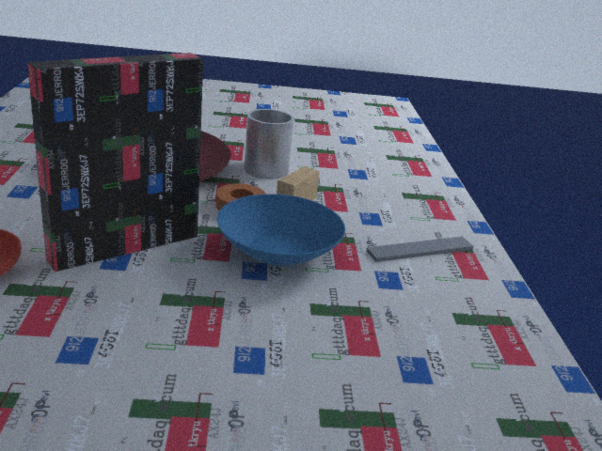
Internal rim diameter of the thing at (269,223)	0.148 meters
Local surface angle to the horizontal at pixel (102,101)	90 deg
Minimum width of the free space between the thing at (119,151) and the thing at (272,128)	0.192 meters
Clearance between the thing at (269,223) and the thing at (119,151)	0.026 meters
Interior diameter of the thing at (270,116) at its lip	0.062 meters
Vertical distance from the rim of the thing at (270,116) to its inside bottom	0.084 meters
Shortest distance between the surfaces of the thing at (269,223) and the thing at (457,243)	0.047 meters
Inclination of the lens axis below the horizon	28 deg
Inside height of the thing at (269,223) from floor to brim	0.038 meters
